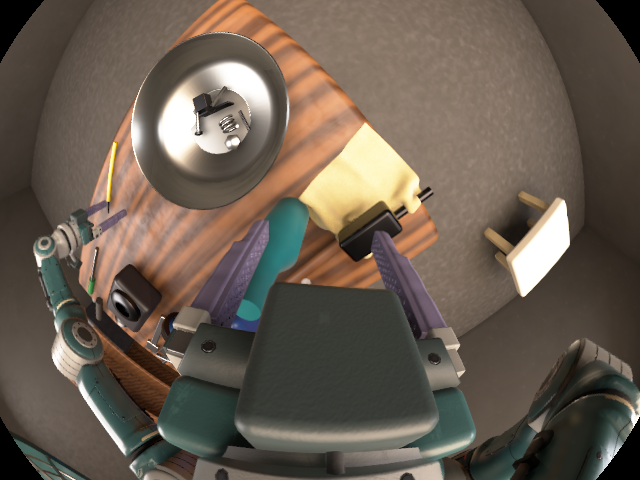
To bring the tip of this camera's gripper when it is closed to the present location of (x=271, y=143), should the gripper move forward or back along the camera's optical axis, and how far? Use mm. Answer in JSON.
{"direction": "forward", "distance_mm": 148}

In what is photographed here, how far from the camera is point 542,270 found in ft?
2.933

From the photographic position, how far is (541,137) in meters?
0.877

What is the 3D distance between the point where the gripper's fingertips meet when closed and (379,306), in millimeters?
125

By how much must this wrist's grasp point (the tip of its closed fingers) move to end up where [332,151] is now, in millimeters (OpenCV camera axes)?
(20, -147, 187)

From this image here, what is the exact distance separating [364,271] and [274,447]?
0.455 metres

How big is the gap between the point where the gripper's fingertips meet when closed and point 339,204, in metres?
0.237

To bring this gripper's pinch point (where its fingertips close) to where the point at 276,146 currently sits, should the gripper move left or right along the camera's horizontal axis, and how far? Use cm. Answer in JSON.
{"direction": "left", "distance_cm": 6.2}

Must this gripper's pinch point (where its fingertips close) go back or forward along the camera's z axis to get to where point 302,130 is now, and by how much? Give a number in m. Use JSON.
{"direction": "forward", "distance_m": 0.171}

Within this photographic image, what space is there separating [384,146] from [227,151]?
0.275 meters

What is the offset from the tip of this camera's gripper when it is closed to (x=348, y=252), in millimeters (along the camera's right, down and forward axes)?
(45, 24, 182)

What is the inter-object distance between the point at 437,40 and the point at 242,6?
3.708ft

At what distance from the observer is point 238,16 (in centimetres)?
23.0

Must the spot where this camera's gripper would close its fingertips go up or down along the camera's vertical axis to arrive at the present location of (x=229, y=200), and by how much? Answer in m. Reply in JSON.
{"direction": "up", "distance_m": 0.055}

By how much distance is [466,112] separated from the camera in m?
0.899

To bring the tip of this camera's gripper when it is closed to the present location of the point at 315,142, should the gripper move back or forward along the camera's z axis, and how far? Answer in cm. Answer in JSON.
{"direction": "forward", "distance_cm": 18.0}

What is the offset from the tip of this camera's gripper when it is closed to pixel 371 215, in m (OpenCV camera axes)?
(0.079, -0.034, 0.165)

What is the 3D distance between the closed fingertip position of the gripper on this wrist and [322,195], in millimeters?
227

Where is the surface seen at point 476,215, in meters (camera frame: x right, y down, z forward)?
(1.019, -0.159, 1.179)

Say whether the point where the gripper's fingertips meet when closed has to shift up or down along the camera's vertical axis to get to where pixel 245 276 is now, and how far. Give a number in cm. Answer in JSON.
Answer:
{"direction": "down", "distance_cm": 2.3}
